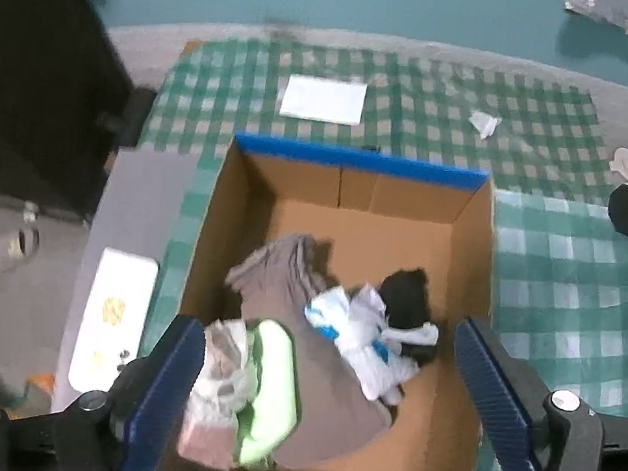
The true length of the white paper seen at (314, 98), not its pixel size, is 19 centimetres.
